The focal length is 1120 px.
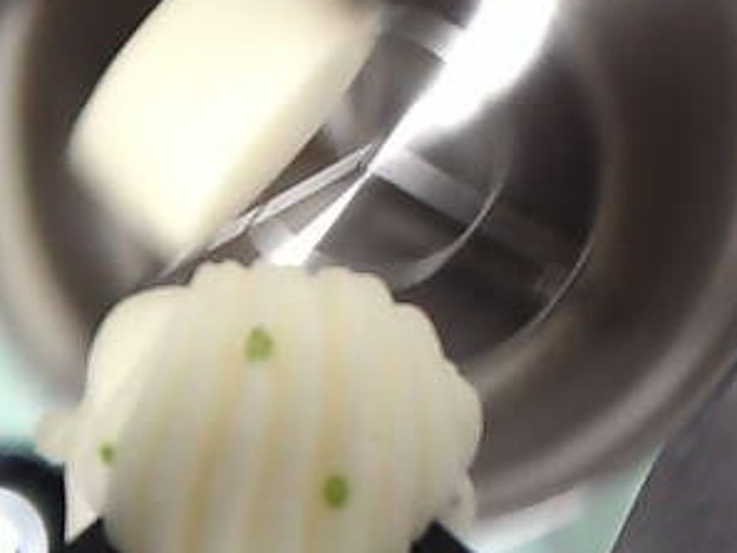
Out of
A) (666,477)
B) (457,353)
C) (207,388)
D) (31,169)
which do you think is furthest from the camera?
(666,477)

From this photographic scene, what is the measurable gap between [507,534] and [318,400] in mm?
90

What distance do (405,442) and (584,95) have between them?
5.50 inches

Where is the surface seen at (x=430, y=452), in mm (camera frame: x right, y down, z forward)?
(6, 18, 114)

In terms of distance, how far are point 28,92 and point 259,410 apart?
117 millimetres

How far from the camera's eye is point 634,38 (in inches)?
8.76

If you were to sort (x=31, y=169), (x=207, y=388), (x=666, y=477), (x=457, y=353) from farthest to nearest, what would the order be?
(x=666, y=477), (x=457, y=353), (x=31, y=169), (x=207, y=388)

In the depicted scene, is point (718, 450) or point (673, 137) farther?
point (718, 450)

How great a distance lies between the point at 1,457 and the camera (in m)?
0.27

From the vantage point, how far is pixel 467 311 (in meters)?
0.23

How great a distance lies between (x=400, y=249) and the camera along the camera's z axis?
0.24m

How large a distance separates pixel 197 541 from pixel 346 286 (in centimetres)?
3.2

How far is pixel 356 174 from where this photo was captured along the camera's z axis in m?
0.25

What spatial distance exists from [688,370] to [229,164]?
0.09 metres

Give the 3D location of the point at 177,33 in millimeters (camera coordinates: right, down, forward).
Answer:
(-36, -46, 210)

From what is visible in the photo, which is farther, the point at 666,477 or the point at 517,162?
the point at 666,477

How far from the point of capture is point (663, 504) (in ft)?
1.10

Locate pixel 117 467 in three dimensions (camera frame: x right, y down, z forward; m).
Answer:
(-0.026, 0.020, 0.113)

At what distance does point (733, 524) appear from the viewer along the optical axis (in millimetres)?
335

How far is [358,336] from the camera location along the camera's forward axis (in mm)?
118

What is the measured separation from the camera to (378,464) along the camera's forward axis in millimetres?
110

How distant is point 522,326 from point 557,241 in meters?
0.02

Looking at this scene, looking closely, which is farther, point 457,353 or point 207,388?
point 457,353
